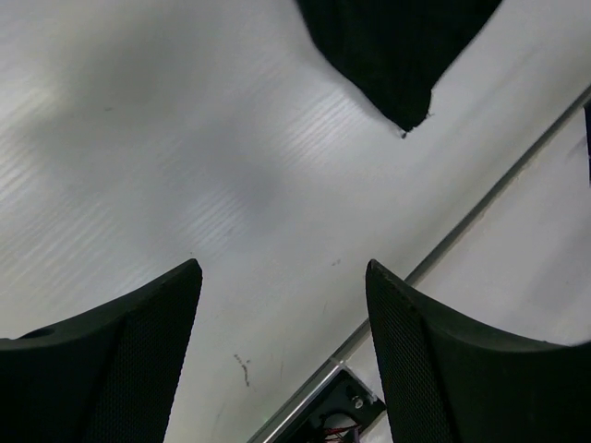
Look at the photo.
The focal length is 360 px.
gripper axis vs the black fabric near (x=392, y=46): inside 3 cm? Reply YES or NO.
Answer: NO
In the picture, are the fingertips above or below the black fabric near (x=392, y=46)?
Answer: below
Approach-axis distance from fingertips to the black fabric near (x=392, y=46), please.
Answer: about 201 mm
